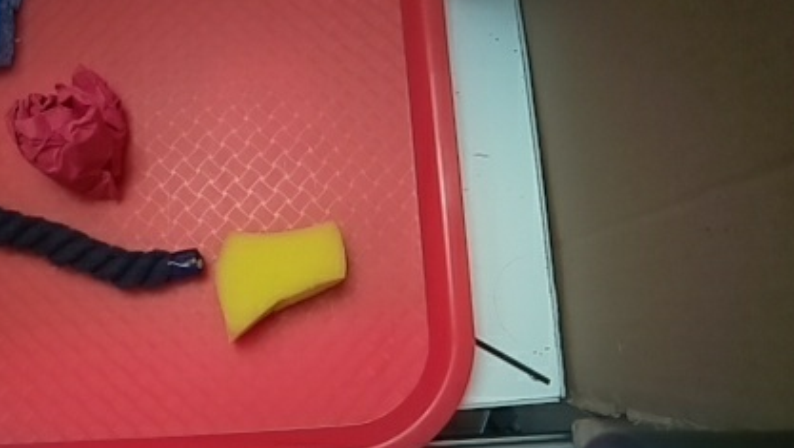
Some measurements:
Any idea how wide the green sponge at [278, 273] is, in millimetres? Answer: 35 mm
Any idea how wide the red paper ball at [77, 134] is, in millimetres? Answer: 48 mm
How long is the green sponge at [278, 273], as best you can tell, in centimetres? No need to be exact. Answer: 6 cm
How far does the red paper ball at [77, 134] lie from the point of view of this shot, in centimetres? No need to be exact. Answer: 26 cm
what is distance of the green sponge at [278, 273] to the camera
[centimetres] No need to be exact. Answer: 27 cm
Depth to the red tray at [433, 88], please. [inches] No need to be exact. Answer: 11 in
